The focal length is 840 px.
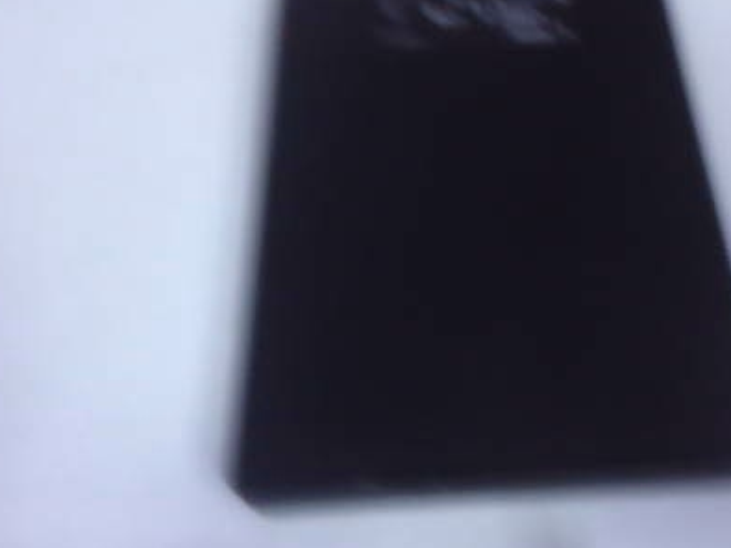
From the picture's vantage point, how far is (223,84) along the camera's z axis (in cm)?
17.0

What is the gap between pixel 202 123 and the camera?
0.166 meters

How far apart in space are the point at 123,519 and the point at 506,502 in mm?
56

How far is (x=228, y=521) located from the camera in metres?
0.126

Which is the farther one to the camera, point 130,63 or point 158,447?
point 130,63

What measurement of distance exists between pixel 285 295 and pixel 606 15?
84 millimetres

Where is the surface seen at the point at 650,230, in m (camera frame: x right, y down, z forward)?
(0.047, -0.007, 0.136)

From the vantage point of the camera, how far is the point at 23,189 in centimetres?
16.0

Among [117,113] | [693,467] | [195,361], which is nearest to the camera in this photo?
[693,467]

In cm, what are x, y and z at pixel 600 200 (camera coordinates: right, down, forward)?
(4.0, -1.2, 13.9)

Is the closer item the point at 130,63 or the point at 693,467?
the point at 693,467

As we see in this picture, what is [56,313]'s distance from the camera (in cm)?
14.6

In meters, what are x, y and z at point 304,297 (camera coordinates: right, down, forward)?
(-0.010, 0.004, 0.135)

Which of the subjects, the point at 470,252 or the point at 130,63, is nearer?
the point at 470,252

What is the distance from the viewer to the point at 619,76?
0.502ft

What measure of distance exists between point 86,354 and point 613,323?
0.084 m

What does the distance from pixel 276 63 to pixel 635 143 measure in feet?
0.223

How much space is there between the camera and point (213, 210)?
155 mm

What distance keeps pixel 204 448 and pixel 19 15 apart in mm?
107

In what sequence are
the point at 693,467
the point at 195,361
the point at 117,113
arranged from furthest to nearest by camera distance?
1. the point at 117,113
2. the point at 195,361
3. the point at 693,467

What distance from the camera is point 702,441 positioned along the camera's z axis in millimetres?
119

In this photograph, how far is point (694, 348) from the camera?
12.5cm
